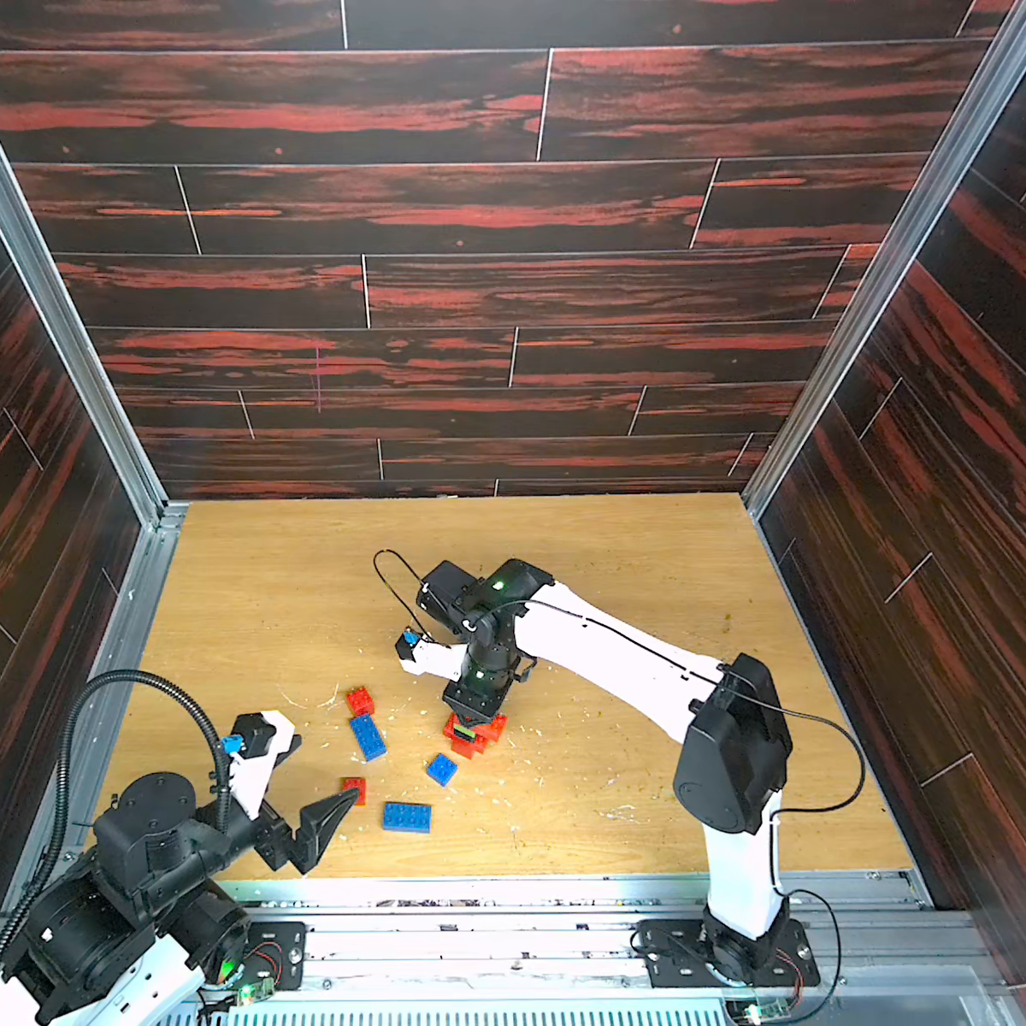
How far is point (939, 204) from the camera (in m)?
0.810
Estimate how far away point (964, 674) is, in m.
0.771
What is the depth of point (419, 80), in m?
0.707
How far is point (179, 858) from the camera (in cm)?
50.4
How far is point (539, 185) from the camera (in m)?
0.795
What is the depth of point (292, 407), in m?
1.064
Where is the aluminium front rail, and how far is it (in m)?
(386, 948), 0.766 m
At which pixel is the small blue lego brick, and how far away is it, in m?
(442, 769), 0.884 m
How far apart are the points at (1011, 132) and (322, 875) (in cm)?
122.9
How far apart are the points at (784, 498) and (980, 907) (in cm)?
68.2
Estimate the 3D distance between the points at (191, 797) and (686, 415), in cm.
98.4
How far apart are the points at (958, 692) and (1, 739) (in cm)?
122.2
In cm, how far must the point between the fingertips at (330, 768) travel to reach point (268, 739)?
12.4
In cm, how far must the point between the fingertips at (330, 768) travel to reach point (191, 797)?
18.5
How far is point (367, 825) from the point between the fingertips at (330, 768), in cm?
23.4
